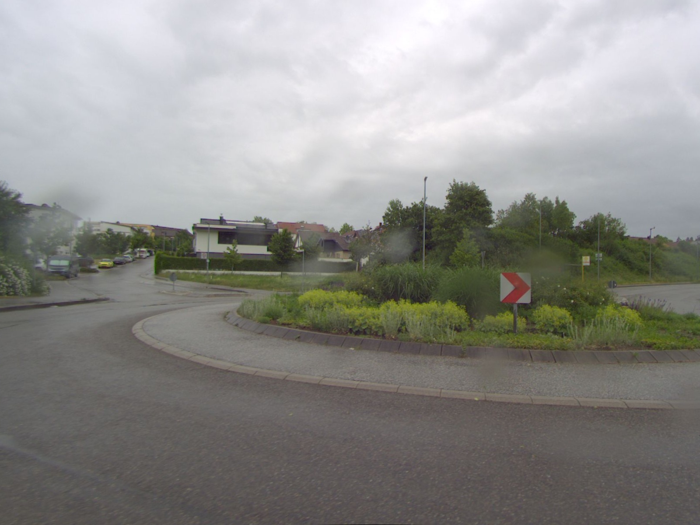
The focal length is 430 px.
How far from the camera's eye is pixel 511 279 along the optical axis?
730 cm

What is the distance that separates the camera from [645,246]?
73.6m

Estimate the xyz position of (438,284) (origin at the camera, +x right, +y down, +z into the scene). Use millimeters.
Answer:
(2142, 515, 10297)

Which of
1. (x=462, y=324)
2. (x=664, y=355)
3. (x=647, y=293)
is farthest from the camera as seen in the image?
(x=647, y=293)

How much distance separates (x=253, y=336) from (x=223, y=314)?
10.2 feet

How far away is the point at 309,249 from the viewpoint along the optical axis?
56465mm

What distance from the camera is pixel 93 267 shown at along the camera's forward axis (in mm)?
62954

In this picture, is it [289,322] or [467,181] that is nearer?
[289,322]

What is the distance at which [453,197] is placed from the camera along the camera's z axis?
45.5 m

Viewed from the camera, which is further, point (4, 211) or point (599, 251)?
point (599, 251)

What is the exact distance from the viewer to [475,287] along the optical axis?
9680mm

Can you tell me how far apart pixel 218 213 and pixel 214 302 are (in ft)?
197

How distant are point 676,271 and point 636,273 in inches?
631

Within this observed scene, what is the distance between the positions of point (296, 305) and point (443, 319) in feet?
11.5

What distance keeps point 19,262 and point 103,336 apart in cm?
1812

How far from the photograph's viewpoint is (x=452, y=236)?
44223 mm

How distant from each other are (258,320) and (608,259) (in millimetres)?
70143

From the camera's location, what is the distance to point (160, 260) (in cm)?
5983

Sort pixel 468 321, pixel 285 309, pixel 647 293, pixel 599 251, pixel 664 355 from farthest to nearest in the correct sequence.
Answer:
pixel 599 251 → pixel 647 293 → pixel 285 309 → pixel 468 321 → pixel 664 355

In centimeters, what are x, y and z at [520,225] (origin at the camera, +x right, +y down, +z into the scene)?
(2202, -459, 5434)

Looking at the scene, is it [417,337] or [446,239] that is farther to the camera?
[446,239]

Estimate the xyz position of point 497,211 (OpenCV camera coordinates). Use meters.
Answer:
(23.31, -7.73, 66.89)

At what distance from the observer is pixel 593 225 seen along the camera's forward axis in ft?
235
